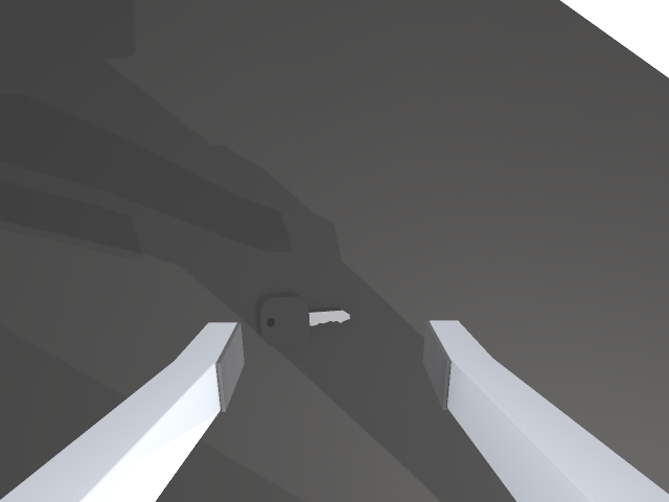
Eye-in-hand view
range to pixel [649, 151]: 19.0 cm
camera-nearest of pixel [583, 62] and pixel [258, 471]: pixel [258, 471]
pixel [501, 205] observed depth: 18.3 cm
